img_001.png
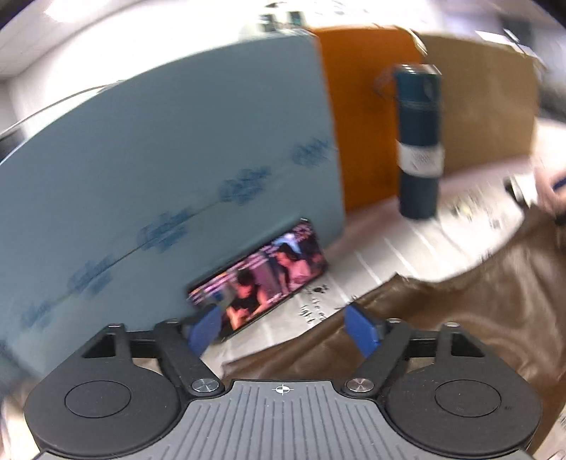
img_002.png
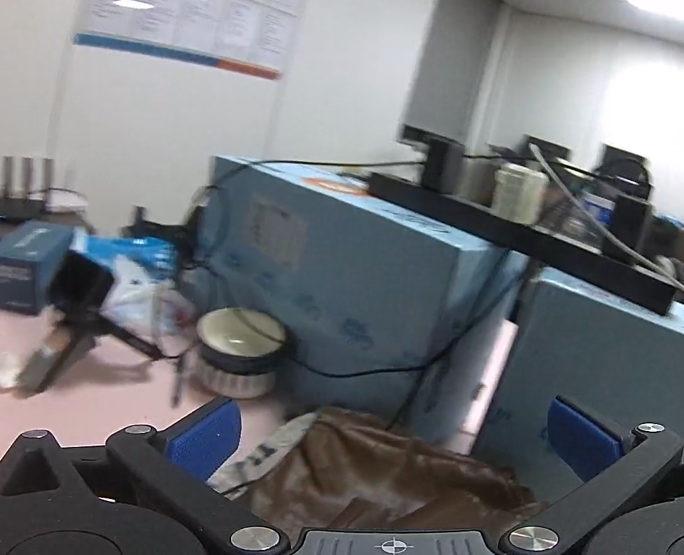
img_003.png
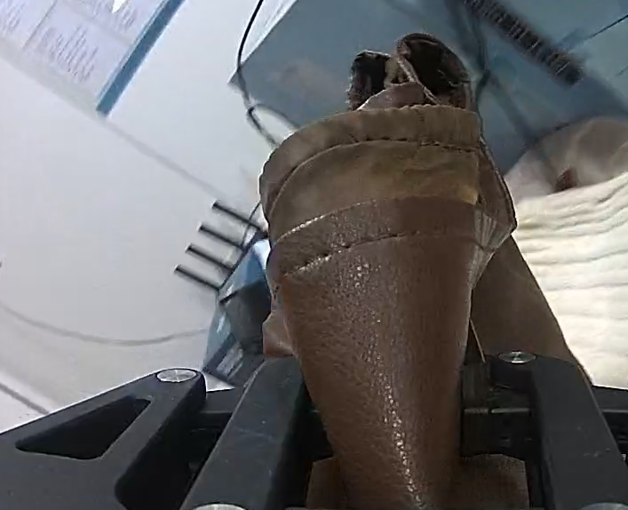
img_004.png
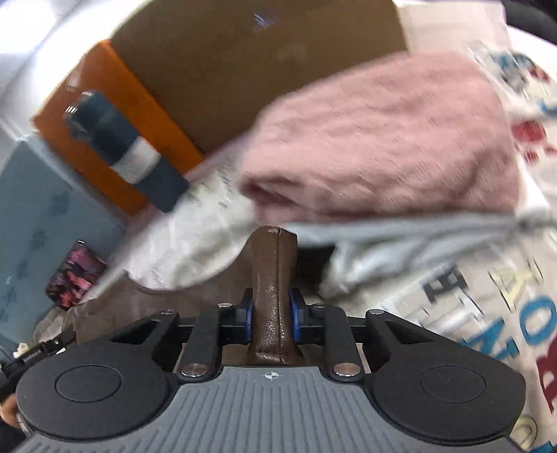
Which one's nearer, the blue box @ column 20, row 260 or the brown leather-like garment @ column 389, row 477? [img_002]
The brown leather-like garment.
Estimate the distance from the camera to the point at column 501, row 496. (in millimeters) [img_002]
362 millimeters.
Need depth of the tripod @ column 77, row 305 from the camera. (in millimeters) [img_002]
496 millimeters.
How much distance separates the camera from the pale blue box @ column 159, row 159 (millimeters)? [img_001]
200 millimeters.
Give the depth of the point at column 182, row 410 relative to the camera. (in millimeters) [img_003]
88 millimeters.
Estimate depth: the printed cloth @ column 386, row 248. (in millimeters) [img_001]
336 millimeters.
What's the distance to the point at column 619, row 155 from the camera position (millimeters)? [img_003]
417 millimeters.
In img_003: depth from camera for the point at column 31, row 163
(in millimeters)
1946 millimeters.
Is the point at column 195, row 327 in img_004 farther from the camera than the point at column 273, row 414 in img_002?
No.
